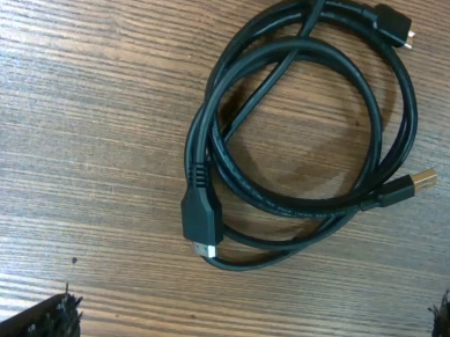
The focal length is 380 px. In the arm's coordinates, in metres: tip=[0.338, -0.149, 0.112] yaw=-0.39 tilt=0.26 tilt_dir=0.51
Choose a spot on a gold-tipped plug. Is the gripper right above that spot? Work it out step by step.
Gold-tipped plug: at (425, 178)
Going straight down, the gripper lands at: (225, 190)
Gap right in the picture ≈ 0.099 m
Gap up in the picture ≈ 0.012 m
Picture right, in the arm's axes = (cos(yaw), sin(yaw)) = (cos(-0.39), sin(-0.39)) = (0.925, -0.380)
Picture up, in the arm's axes = (-sin(yaw), cos(yaw)) = (0.380, 0.925)
Move = gap right × picture right + gap up × picture up = 0.099 × (0.925, -0.380) + 0.012 × (0.380, 0.925) = (0.096, -0.027) m
New position = tip + move = (0.338, -0.149) + (0.096, -0.027) = (0.434, -0.176) m
Length of the move = √(0.096² + (-0.027)²) = 0.100 m
Lined up (within 0.02 m)? 0.100 ≥ 0.02, so no
